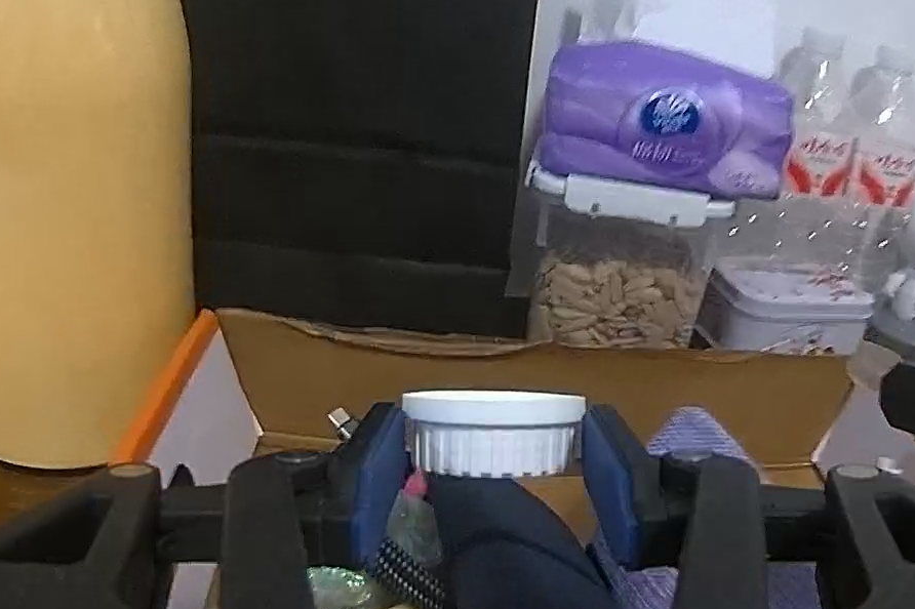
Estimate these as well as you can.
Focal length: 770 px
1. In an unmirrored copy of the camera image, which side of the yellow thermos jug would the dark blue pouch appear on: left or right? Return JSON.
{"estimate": "right"}
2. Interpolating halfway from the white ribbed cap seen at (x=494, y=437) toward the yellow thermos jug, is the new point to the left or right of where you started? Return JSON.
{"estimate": "left"}
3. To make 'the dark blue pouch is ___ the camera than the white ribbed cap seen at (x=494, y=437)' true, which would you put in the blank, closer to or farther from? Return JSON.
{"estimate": "farther from"}
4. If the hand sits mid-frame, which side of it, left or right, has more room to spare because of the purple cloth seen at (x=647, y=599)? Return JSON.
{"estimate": "left"}
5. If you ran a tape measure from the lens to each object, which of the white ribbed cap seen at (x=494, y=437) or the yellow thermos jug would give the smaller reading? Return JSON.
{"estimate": "the white ribbed cap"}
